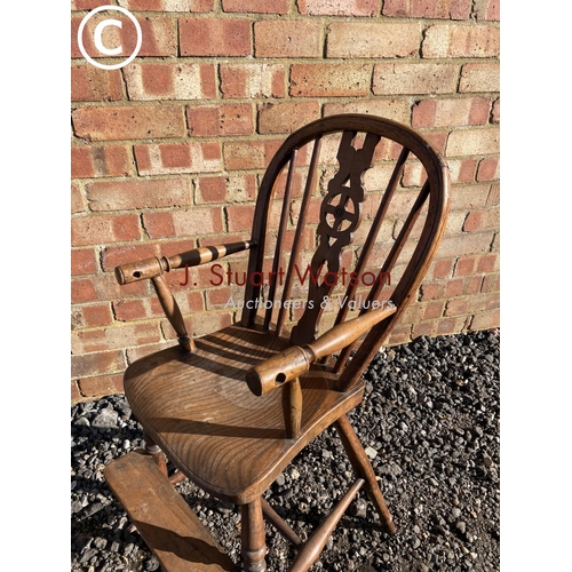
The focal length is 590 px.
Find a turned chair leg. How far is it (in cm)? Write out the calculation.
Location: (364, 470)
Endpoints: (340, 418), (392, 533)
Size in pixels = sqrt((392 - 340)^2 + (533 - 418)^2) = 126 px
Real size ≈ 21.4 cm
Distance = focal length * real size / size in pixels = 590 * 21.4 / 126 = 100.2 cm
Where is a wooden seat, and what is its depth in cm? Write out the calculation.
Location: (225, 411)
Endpoints: (125, 388), (319, 431)
Size in pixels = sqrt((319 - 125)^2 + (431 - 388)^2) = 199 px
Real size ≈ 30.1 cm
Distance = focal length * real size / size in pixels = 590 * 30.1 / 199 = 89.2 cm
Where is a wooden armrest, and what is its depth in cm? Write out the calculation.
Location: (311, 351)
Endpoints: (248, 387), (395, 306)
Size in pixels = sqrt((395 - 248)^2 + (387 - 306)^2) = 168 px
Real size ≈ 20.3 cm
Distance = focal length * real size / size in pixels = 590 * 20.3 / 168 = 71.3 cm
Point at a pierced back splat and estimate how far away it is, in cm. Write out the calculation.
Location: (334, 228)
Endpoints: (302, 342), (368, 134)
Size in pixels = sqrt((368 - 302)^2 + (342 - 134)^2) = 218 px
Real size ≈ 34.4 cm
Distance = focal length * real size / size in pixels = 590 * 34.4 / 218 = 93.1 cm
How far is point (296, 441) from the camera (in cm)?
82.7
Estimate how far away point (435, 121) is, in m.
1.217
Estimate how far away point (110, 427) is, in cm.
128.2
